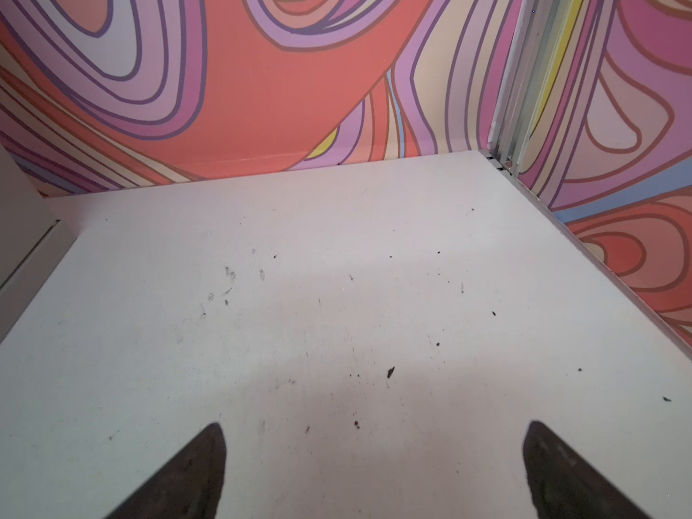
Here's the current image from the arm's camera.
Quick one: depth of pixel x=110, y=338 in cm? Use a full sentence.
The distance from the camera to pixel x=110, y=338 comes out to 23.3 cm.
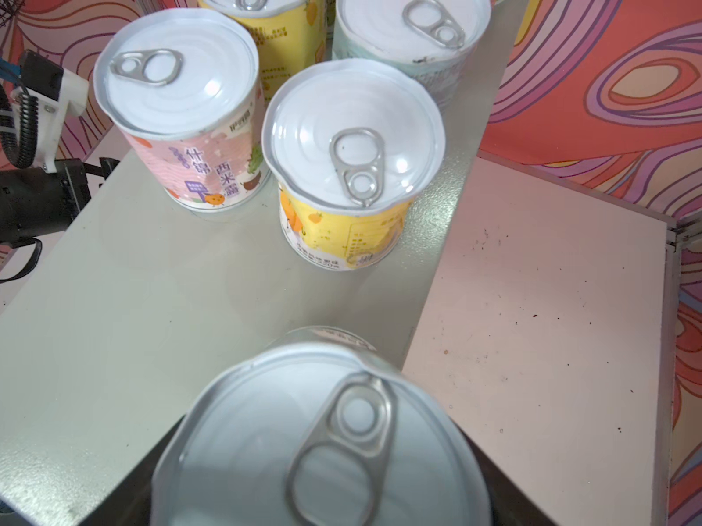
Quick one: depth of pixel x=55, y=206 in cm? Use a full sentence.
The distance from the camera to pixel x=55, y=206 comes out to 22.8 cm.
